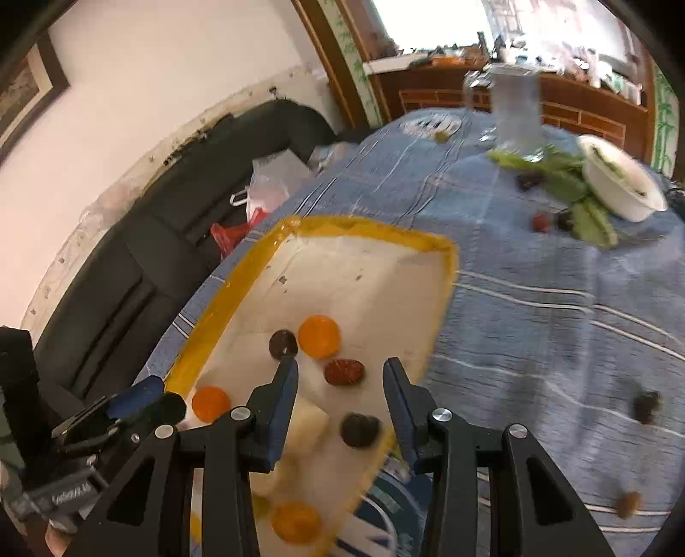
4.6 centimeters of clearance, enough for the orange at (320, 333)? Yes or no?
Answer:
yes
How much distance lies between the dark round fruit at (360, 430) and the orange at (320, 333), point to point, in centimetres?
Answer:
approx. 8.1 centimeters
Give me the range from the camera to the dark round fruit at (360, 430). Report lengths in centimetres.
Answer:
approx. 15.0 centimeters
